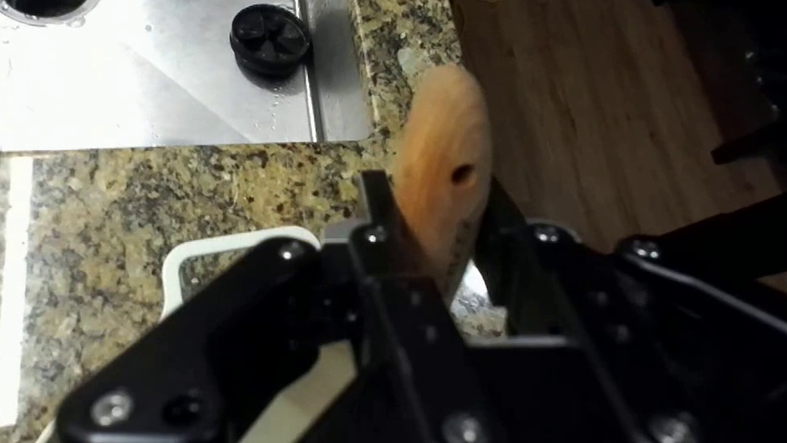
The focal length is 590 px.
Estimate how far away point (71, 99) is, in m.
0.578
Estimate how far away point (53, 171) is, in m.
0.388
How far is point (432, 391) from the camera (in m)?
0.075
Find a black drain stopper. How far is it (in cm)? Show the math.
Location: (269, 38)
Edges: (230, 40), (310, 40)
Size in pixels = 310 - 230 = 80 px
True size: about 8.6 cm
Depth = focal length * true size / size in pixels = 590 * 8.6 / 80 = 63.4 cm
